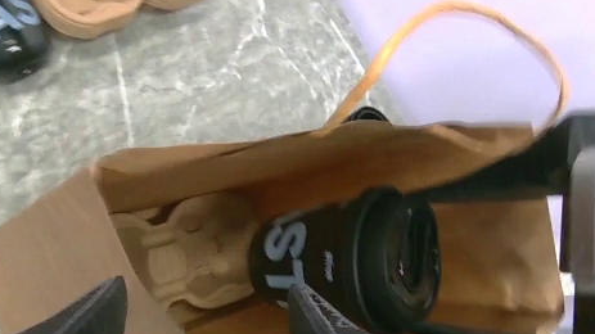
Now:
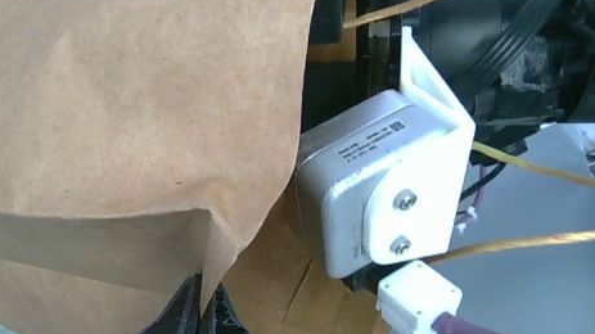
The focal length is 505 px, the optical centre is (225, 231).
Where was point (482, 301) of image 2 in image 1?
out of view
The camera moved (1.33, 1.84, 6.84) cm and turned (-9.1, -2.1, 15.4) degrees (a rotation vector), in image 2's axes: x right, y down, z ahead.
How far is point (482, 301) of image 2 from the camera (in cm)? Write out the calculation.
Same point in image 1: out of view, so can't triangulate
Depth by eye ≈ 56.2 cm
